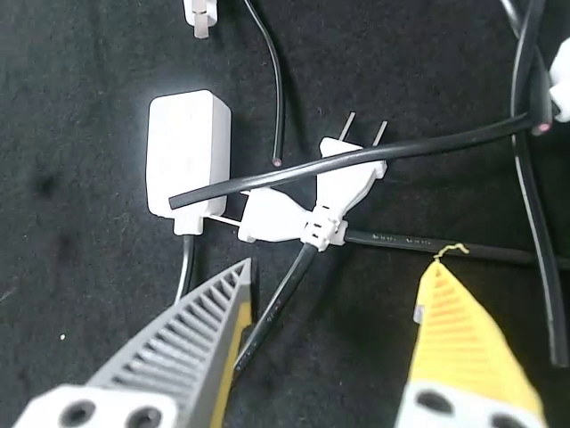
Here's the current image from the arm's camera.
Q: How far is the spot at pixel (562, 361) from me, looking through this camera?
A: 11.5 centimetres
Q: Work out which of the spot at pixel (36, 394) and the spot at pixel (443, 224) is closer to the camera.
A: the spot at pixel (443, 224)
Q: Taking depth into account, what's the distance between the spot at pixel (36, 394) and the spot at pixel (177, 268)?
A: 8.9 centimetres
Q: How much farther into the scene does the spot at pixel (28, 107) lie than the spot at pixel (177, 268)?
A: 5.2 centimetres
